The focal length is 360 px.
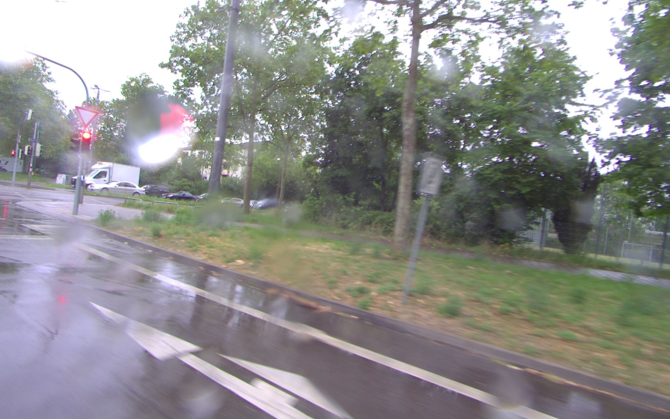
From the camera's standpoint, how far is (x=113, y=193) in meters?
29.4

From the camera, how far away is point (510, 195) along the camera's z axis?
14.5 metres

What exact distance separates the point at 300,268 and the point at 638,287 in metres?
7.56

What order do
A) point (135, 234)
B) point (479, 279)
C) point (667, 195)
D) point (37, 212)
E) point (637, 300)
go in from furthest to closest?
1. point (667, 195)
2. point (37, 212)
3. point (135, 234)
4. point (479, 279)
5. point (637, 300)

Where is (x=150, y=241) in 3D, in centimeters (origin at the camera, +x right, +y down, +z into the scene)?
(-499, 83, 965)

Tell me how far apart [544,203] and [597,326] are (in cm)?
1046

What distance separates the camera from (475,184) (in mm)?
14692

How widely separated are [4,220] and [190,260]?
6.54 metres

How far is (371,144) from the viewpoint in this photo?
24.2 meters

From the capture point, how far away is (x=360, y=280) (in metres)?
7.14

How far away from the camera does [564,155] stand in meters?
13.5

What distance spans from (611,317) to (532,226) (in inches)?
406

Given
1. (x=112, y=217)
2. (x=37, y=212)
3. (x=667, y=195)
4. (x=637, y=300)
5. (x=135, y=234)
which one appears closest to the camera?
(x=637, y=300)

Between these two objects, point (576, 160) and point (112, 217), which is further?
point (576, 160)

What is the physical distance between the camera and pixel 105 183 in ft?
108

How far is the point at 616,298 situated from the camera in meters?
7.09

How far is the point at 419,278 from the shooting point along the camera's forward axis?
22.1 ft

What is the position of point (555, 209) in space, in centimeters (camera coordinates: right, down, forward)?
(888, 1, 1439)

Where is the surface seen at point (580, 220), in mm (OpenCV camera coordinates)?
(10648, 486, 15511)

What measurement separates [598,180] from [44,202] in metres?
25.6

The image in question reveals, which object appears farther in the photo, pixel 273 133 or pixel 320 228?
pixel 273 133

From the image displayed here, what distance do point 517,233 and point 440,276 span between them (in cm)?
975

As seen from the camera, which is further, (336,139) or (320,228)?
(336,139)
